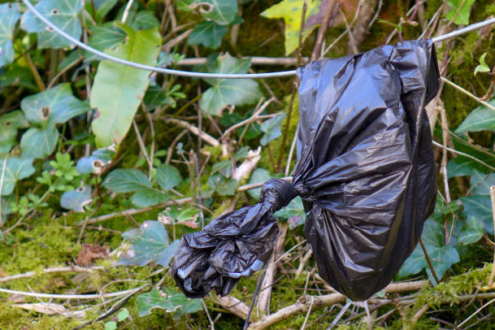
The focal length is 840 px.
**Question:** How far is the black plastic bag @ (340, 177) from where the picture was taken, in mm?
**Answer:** Somewhere near 468 mm.

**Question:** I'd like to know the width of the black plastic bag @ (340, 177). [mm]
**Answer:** 88 mm, roughly.

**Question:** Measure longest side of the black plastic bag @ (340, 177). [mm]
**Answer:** It comes to about 186 mm.

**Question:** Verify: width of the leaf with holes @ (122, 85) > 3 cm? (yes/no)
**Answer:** yes

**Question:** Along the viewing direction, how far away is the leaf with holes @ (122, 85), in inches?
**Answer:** Around 27.2 in.

